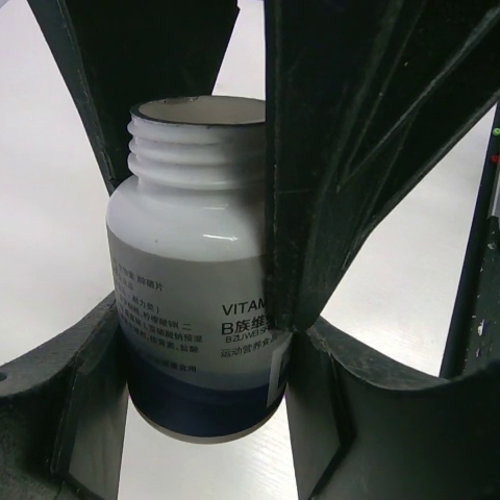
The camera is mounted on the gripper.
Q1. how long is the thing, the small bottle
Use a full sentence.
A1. The true length of the small bottle, not its pixel size, is 9 cm.

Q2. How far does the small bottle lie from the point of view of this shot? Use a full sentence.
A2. Relative to the camera, the small bottle sits at a depth of 8 cm.

